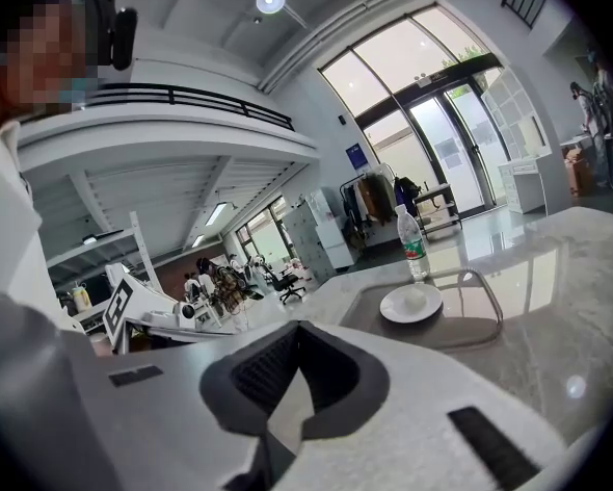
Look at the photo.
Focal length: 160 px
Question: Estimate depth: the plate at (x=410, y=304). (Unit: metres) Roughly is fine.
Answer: 0.3m

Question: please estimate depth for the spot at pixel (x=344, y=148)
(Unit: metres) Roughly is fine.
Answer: 2.9m

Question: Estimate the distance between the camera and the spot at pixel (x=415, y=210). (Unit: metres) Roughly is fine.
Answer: 2.4m

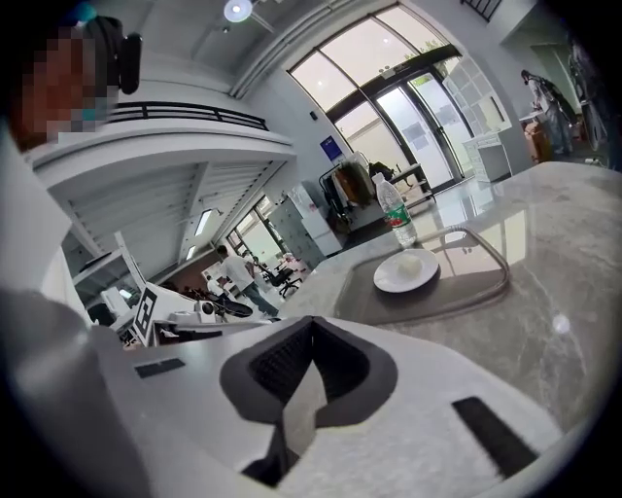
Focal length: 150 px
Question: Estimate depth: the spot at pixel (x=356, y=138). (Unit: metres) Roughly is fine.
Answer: 2.7m

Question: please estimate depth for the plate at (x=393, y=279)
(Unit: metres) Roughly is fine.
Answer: 0.3m

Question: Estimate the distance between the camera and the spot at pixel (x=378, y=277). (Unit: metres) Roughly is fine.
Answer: 0.3m

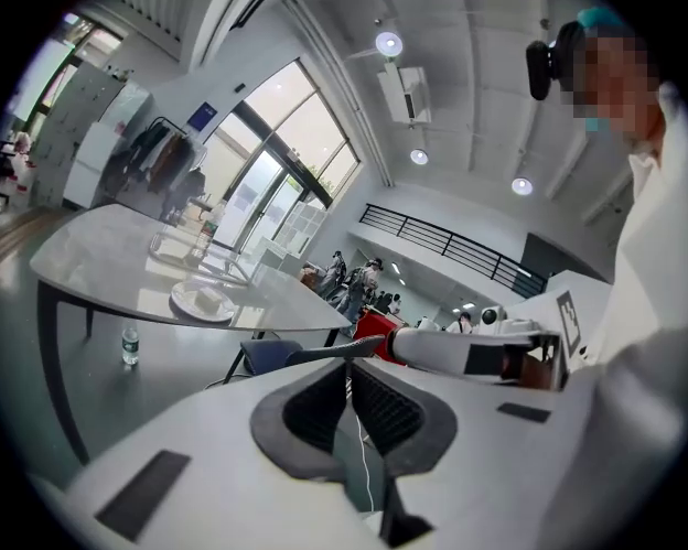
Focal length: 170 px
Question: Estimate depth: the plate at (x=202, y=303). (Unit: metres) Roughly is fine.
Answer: 0.3m

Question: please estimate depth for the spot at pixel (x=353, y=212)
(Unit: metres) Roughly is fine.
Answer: 5.5m

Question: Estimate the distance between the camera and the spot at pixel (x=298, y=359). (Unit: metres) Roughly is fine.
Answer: 0.5m

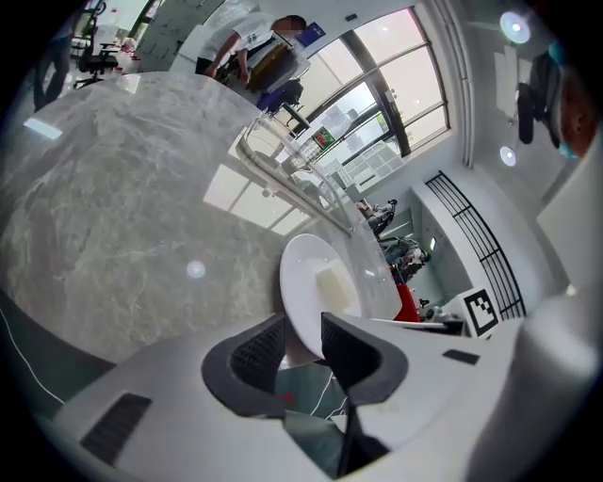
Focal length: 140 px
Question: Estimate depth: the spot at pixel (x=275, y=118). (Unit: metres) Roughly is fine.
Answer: 2.3m

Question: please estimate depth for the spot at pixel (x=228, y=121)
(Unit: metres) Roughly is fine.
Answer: 0.2m

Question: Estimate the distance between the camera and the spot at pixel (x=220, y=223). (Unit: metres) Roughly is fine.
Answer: 0.1m

